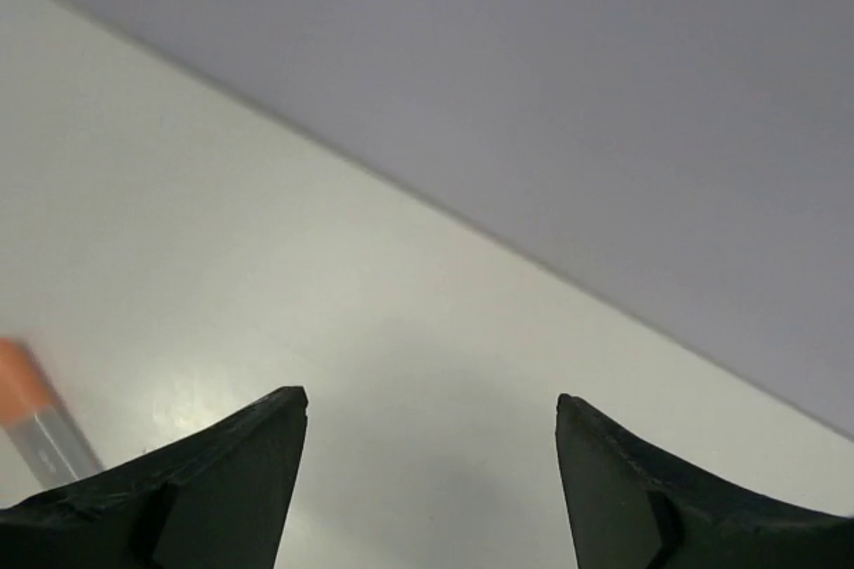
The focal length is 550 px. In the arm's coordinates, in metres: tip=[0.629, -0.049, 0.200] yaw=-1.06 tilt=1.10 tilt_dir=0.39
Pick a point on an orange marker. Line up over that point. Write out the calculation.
Orange marker: at (54, 450)
Where the gripper would land: (371, 431)
Error right in the picture ~ -0.165 m
Error up in the picture ~ -0.012 m
Picture right, in the arm's axes = (cos(yaw), sin(yaw)) = (cos(-1.06), sin(-1.06)) = (0.489, -0.872)
Picture up, in the arm's axes = (-sin(yaw), cos(yaw)) = (0.872, 0.489)
Move = error right * picture right + error up * picture up = -0.165 * (0.489, -0.872) + (-0.012) * (0.872, 0.489) = (-0.091, 0.138) m
New position = tip + move = (0.629, -0.049) + (-0.091, 0.138) = (0.538, 0.089) m
Distance to move = sqrt((-0.091)**2 + 0.138**2) = 0.165 m
Lined up to begin with (within 0.02 m)? 0.165 >= 0.02, so no
